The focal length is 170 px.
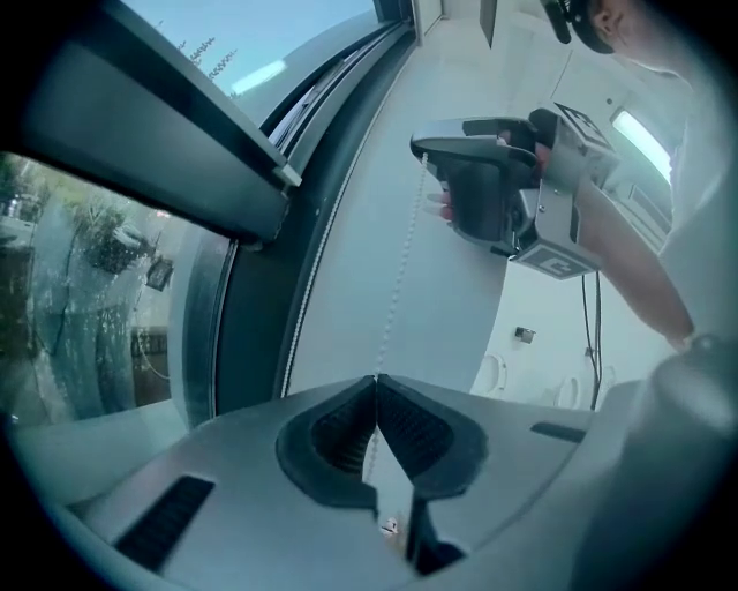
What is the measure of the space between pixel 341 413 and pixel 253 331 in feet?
0.638

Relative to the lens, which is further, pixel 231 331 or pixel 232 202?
pixel 231 331

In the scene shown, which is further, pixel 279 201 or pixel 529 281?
pixel 529 281

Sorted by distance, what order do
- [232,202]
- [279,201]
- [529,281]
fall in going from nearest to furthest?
[232,202]
[279,201]
[529,281]

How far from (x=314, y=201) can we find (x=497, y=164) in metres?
0.193

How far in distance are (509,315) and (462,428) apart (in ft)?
6.210

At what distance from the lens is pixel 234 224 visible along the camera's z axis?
144mm

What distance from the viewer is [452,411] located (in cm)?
6.0

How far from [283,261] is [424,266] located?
169 mm

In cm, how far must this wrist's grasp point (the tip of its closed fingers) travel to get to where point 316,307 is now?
14.1

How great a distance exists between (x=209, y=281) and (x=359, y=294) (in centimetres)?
21.9

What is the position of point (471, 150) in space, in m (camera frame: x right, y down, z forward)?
(0.079, -0.113, 0.103)

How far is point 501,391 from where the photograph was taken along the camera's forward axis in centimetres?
119.7

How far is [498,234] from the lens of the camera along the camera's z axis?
0.426ft

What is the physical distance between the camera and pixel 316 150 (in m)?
0.198

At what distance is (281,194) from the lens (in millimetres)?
184

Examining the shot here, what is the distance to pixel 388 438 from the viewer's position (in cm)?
9.5

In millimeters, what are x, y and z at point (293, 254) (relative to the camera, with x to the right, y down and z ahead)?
(-91, -46, 193)

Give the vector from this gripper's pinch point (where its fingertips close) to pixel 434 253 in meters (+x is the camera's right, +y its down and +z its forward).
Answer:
(0.066, -0.100, 0.085)

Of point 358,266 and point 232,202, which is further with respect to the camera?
point 358,266

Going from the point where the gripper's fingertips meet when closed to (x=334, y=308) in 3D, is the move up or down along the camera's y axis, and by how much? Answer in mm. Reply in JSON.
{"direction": "up", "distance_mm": 34}

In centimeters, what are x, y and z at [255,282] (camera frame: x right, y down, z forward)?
(-15.1, -1.5, 20.3)

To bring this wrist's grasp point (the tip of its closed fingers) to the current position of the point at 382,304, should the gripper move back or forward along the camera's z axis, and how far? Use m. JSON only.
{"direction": "forward", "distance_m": 0.098}

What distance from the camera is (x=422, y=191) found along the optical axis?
19.9 centimetres

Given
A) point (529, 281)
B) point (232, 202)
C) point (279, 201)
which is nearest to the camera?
point (232, 202)

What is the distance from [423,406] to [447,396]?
0.049ft

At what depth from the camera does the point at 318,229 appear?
19.2 cm
